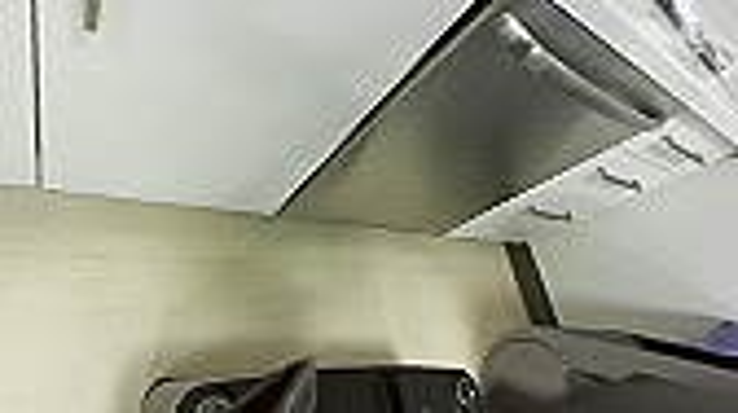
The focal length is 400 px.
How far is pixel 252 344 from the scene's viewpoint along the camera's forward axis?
92.8 cm

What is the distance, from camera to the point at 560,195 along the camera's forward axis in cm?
121.5

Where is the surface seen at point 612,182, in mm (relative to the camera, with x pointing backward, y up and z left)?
(-1161, 71, -712)

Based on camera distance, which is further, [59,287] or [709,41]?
[709,41]

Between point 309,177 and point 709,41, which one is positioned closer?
point 309,177

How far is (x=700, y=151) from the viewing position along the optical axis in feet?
3.55

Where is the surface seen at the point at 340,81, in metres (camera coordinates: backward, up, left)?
(-0.632, 0.199, 0.045)

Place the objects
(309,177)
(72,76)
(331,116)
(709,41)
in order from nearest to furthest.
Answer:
(72,76), (331,116), (309,177), (709,41)

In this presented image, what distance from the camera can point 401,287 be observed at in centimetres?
128.4

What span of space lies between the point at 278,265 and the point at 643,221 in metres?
1.16

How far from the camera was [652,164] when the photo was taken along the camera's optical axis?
3.656ft

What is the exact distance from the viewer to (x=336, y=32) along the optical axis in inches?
21.65

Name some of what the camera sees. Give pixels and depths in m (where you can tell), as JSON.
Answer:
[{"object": "bar handle", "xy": [577, 85], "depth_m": 0.619}, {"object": "dishwasher", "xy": [485, 142]}]

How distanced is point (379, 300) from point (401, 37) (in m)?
0.83

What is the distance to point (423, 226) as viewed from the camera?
126.4cm

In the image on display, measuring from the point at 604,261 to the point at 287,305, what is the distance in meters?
1.08

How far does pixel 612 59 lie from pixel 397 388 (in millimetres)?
702

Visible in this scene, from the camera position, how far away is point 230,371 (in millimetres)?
877
